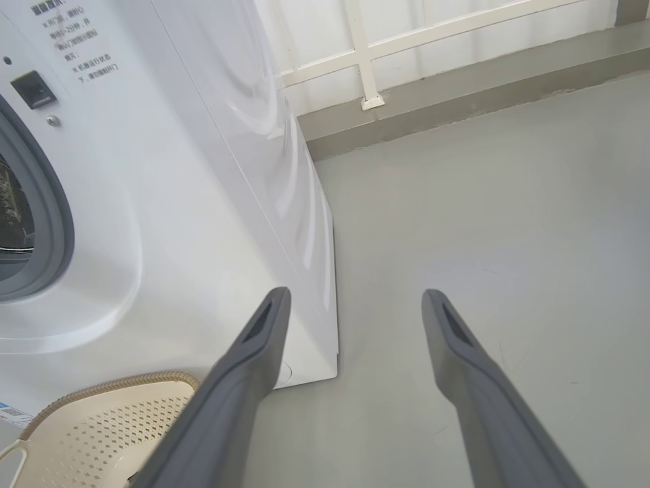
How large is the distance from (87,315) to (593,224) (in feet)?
2.47

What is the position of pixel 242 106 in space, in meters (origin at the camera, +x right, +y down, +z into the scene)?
(-0.084, -0.140, 0.347)

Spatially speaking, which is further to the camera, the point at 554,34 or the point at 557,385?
the point at 554,34

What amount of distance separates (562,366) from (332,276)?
0.36 m

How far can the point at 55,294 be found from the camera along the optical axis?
0.38 meters

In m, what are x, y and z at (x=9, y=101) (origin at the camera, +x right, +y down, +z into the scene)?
(-0.224, -0.101, 0.240)

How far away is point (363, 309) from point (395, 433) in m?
0.20

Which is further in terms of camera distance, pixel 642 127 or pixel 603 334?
pixel 642 127

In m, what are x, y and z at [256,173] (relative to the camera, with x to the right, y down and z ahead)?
(-0.069, -0.071, 0.345)

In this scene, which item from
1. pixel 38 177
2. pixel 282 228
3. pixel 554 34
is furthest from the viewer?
pixel 554 34

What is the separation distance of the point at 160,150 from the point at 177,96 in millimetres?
39

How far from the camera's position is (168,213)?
283 mm

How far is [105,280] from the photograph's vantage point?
0.36 m

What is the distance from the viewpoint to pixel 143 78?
215 millimetres

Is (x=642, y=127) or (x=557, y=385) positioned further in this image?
(x=642, y=127)

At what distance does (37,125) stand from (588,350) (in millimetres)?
610

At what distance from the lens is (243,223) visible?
29.6cm

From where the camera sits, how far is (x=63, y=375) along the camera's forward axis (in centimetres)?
45.4

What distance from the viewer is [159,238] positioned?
0.984ft

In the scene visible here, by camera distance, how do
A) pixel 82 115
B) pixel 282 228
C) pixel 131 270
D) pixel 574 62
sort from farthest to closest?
pixel 574 62
pixel 282 228
pixel 131 270
pixel 82 115

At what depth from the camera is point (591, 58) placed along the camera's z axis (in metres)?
0.85

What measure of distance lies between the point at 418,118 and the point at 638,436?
2.778ft

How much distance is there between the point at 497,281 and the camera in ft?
1.72
